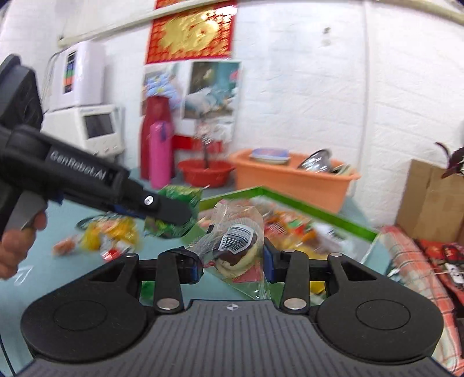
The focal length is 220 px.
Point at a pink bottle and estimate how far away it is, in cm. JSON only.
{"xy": [160, 130], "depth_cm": 56.3}
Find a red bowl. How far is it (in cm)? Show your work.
Location: (197, 176)
Opposite edges: (182, 172), (229, 174)
Apparent size = sqrt((229 - 182)^2 + (174 - 172)^2) = 47 px
True size ≈ 14.0 cm
Depth = focal length * true size / apparent size = 220 * 14.0 / 47 = 65.5 cm
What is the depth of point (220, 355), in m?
0.038
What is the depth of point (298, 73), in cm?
61.1
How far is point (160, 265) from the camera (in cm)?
8.0
